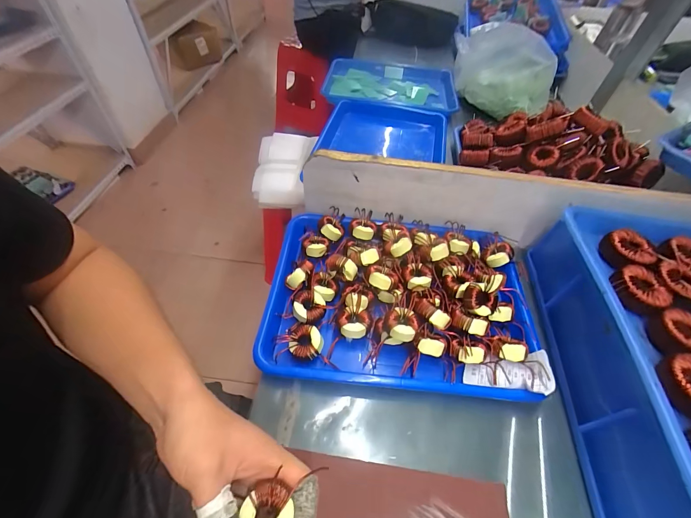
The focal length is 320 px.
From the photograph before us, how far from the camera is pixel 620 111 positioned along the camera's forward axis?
0.651 metres

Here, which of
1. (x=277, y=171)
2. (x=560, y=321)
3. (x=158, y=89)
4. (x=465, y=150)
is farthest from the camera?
(x=158, y=89)

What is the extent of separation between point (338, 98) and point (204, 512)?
30.26 inches

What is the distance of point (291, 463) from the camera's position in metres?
0.254

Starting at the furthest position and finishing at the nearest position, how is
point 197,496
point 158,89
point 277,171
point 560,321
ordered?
point 158,89
point 277,171
point 560,321
point 197,496

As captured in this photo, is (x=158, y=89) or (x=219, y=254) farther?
(x=158, y=89)

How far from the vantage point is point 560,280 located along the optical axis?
413 mm

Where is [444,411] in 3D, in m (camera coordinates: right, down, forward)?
(0.109, 0.167, 0.348)

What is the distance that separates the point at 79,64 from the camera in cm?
124.4

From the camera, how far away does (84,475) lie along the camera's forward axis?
0.306 metres

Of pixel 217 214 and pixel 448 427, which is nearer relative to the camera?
pixel 448 427

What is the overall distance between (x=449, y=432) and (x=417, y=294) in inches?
6.30

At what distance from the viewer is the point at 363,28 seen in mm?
1046

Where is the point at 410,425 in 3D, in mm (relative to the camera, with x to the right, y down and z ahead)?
(69, 179, 339)

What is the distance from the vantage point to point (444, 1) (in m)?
0.983

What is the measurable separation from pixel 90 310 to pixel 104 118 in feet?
5.251

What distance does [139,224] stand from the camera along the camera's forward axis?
1456mm

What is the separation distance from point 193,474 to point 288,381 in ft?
0.498

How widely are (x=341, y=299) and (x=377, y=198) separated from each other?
167 millimetres

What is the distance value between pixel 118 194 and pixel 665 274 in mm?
1847

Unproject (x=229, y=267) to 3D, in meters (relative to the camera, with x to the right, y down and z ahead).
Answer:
(-0.508, 0.034, 1.379)

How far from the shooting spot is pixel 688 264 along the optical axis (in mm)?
338

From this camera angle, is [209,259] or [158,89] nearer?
[209,259]
